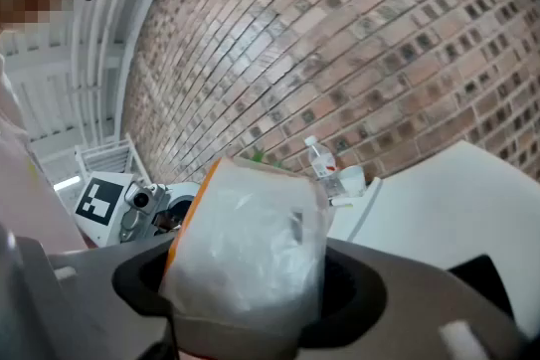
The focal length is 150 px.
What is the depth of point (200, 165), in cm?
87.2
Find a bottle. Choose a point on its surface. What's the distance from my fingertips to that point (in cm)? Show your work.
Where the fingertips would meet: pixel (241, 232), depth ≈ 10.7 cm
Bottle: pixel (321, 158), depth ≈ 41.8 cm
Ahead = object depth − fingertip depth = 41.8 − 10.7 = 31.1 cm
Right of the fingertips ≈ 21.5 cm
Down from the fingertips ≈ -6.4 cm
Straight-line distance = √(ahead² + right² + down²) = √(31.1² + 21.5² + (-6.4)²) = 38.3 cm
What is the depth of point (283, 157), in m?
0.56
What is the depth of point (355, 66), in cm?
33.1
